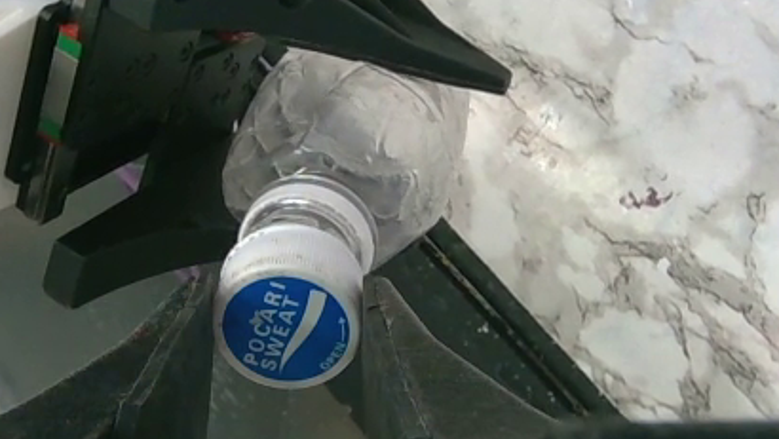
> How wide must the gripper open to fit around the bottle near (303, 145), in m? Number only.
0.054
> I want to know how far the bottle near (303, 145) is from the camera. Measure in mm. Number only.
195
